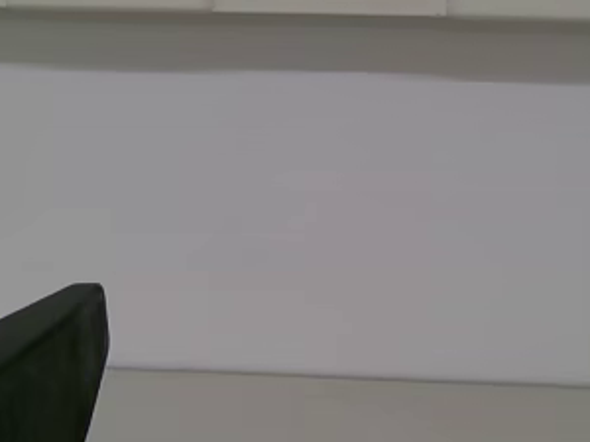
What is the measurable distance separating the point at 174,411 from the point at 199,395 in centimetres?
2.5

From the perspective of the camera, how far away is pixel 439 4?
44.2cm

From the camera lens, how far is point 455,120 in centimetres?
52.7

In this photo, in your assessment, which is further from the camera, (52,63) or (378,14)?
(52,63)

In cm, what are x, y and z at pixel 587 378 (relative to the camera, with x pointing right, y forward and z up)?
(23.2, 60.9, -12.4)

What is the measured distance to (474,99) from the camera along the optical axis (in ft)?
1.705

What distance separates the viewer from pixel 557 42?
49.8 cm

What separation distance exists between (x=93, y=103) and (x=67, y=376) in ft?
1.544

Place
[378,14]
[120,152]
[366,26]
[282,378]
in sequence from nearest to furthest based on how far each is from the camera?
[378,14], [366,26], [120,152], [282,378]

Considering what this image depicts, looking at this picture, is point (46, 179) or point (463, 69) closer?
point (463, 69)

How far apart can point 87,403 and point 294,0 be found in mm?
378

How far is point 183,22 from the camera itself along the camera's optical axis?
0.509 metres

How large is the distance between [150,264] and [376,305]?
0.176 metres

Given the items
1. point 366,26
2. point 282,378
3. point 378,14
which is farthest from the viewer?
point 282,378

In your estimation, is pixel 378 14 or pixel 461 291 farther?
pixel 461 291

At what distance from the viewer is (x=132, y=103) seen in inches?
21.18

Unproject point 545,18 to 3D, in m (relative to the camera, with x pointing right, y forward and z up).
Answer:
(0.147, 0.441, 0.119)

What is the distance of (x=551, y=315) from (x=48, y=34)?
420 millimetres

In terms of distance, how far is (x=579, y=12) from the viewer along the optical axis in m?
0.438

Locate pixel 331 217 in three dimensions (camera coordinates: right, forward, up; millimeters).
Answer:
(27, 566, 4)

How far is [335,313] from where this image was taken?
1.970 ft

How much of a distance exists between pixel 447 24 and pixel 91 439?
37.8cm

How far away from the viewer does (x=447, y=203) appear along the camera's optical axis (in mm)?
555
